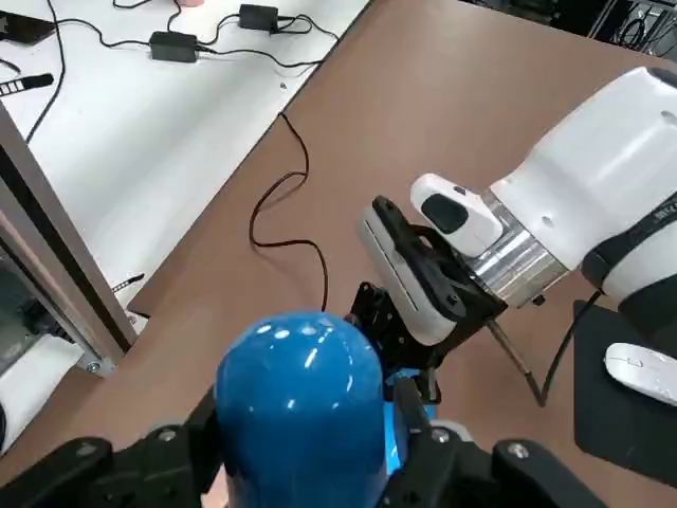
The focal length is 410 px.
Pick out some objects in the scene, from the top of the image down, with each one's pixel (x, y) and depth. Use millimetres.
- black power adapter: [251, 16]; 925 mm
- black power adapter: [178, 47]; 807 mm
- white computer mouse: [653, 374]; 478 mm
- black mouse pad: [616, 423]; 457 mm

